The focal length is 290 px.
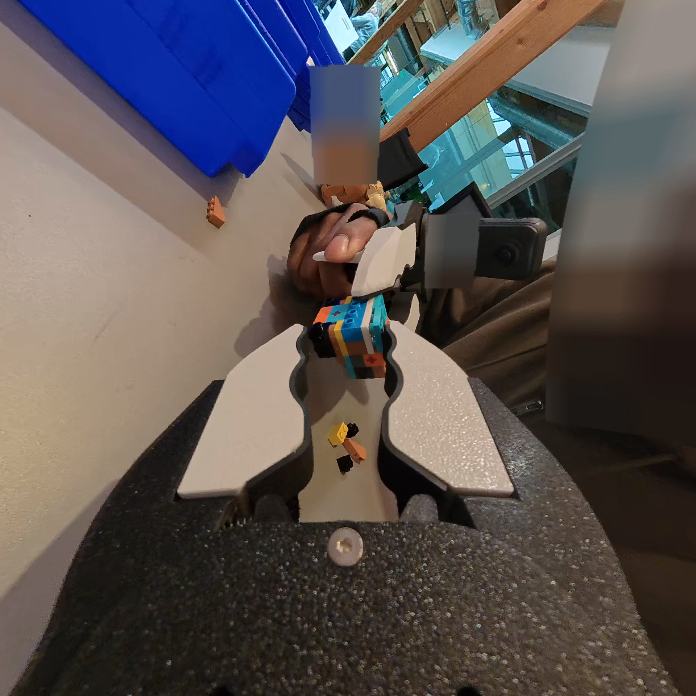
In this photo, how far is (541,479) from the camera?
2.52 inches

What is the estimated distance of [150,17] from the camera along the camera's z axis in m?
0.175

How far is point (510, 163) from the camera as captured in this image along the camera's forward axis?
415.9 cm

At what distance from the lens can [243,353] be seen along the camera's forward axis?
0.197 m

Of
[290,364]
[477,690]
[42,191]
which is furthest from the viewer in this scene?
[42,191]

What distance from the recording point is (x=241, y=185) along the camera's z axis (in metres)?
0.290

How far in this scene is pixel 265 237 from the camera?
283mm

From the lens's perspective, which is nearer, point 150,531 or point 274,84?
point 150,531

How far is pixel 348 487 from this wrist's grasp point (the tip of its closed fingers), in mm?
141

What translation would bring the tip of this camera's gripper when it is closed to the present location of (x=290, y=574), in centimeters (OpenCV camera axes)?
(-0.9, 4.6, -9.8)

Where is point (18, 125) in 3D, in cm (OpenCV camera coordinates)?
(-16.2, -10.9, 14.3)

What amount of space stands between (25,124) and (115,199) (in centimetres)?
4.4

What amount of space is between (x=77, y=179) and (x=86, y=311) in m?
0.081

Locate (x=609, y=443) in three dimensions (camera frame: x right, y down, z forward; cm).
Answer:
(22.9, 8.4, 25.6)

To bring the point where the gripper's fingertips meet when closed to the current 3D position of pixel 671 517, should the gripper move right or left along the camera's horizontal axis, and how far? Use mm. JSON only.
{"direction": "right", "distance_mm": 237}

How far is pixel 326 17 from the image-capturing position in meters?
4.236

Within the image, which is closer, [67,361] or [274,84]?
[67,361]

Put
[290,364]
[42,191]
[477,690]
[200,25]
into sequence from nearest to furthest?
[477,690]
[290,364]
[42,191]
[200,25]

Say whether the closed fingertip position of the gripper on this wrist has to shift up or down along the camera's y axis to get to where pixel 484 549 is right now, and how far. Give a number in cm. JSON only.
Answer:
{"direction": "down", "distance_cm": 4.4}

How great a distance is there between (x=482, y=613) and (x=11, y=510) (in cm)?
13.4

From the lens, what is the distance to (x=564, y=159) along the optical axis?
2.540 m

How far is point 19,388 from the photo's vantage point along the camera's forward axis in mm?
104

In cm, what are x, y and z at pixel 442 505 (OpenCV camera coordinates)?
(2.1, 3.4, 6.4)

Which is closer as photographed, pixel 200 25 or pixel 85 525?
pixel 85 525

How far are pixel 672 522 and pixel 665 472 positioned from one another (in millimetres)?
35

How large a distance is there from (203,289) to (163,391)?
0.257ft

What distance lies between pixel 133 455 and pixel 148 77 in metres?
0.244
